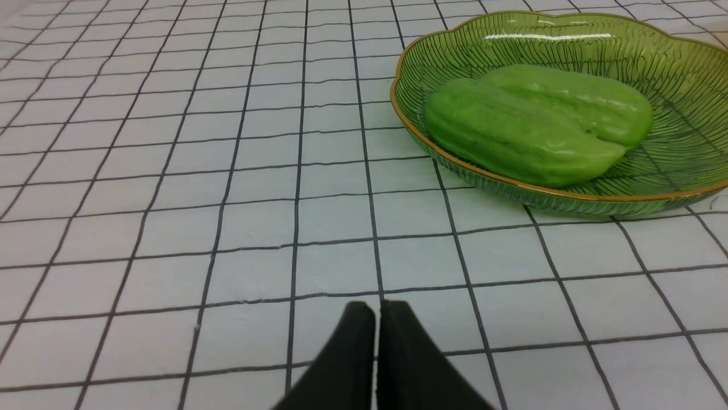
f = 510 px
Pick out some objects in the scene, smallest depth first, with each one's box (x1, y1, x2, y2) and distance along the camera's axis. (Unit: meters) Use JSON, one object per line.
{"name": "green vegetable", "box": [424, 79, 626, 187], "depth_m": 0.316}
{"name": "green vegetable", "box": [479, 64, 653, 151], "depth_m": 0.325}
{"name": "green glass bowl", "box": [391, 11, 728, 216], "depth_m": 0.345}

